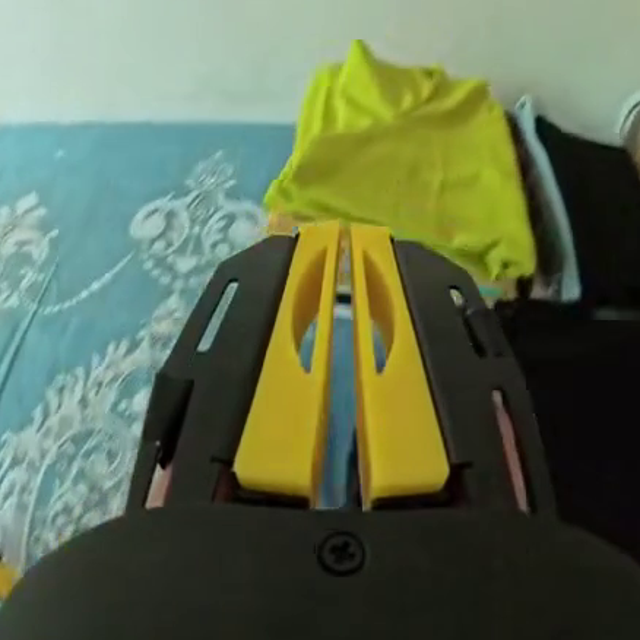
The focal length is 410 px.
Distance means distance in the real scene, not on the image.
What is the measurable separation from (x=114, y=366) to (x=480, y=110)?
2.368ft

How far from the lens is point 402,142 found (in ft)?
1.702

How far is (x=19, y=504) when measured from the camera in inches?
17.43

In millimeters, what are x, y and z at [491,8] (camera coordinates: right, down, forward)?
(418, -739, 741)

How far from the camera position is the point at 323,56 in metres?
0.880

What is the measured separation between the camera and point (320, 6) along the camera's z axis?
30.70 inches

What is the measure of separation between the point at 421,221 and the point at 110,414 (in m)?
0.494

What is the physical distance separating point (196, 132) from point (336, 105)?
51.8 cm

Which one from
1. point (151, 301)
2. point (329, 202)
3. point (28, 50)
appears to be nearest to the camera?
point (329, 202)

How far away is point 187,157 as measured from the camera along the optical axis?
2.915 feet

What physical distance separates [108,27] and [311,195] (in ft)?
2.962

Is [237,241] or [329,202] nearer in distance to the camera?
[329,202]

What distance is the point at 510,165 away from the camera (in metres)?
0.525

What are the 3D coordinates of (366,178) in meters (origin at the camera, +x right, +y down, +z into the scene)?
(0.057, -0.174, 0.485)

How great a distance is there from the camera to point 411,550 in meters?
0.052

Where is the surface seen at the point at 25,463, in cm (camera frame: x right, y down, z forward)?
(-40.3, 21.6, 47.8)

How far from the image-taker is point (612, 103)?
89.6cm

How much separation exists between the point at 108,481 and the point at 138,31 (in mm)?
1030

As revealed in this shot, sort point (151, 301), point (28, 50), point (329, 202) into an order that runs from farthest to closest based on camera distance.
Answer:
point (28, 50), point (151, 301), point (329, 202)

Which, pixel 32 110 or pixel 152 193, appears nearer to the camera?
pixel 152 193

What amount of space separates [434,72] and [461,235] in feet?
1.160

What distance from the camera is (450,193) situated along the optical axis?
0.509m

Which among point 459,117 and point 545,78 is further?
point 545,78
